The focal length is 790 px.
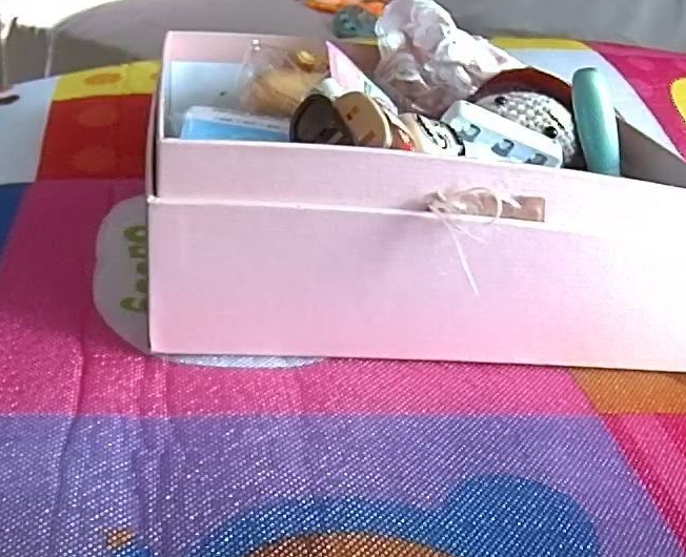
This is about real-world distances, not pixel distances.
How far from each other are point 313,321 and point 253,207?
42 mm

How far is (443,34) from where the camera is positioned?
0.349m

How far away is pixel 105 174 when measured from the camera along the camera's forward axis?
37.3 cm

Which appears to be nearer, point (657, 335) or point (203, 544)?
point (203, 544)

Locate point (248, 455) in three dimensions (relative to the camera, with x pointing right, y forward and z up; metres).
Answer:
(-0.025, 0.203, -0.047)

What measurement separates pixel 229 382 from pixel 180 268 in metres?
0.037

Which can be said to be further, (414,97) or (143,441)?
(414,97)

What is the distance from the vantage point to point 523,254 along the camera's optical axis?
24.3 cm

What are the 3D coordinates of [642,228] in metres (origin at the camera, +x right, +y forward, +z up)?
(0.099, 0.246, 0.019)

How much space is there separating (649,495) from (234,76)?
25.9 cm

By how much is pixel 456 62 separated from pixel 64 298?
0.202m

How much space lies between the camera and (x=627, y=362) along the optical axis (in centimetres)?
27.0

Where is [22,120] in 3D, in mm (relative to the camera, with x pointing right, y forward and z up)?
(-177, 418, 96)

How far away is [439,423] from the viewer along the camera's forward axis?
0.228 metres

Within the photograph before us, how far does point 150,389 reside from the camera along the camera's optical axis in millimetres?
224

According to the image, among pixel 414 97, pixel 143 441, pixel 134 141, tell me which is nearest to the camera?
pixel 143 441

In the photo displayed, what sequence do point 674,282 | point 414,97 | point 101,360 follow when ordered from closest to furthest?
point 101,360 < point 674,282 < point 414,97

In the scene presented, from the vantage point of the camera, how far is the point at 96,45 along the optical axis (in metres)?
1.328

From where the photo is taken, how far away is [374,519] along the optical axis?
0.188 meters

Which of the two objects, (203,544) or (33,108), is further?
(33,108)

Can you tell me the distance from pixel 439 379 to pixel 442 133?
80mm

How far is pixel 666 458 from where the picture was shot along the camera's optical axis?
0.754ft

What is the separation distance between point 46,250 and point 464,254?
0.164m
